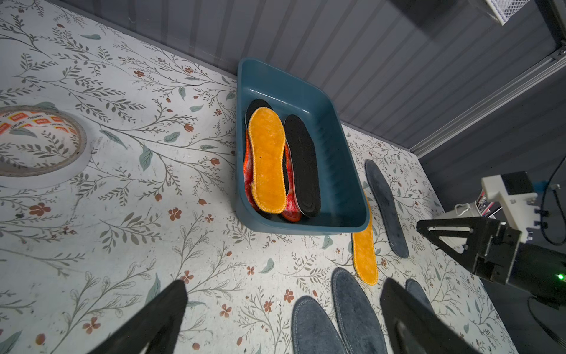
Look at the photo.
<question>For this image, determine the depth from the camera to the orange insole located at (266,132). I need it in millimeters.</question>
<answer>About 379 millimeters</answer>
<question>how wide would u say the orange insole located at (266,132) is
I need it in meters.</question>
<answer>About 0.055 meters</answer>
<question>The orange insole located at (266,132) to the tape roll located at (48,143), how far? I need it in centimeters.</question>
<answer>About 29.2 centimeters</answer>
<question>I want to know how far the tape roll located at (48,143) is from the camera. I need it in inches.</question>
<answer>About 9.4 inches</answer>
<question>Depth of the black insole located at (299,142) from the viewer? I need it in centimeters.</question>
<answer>About 43.0 centimeters</answer>
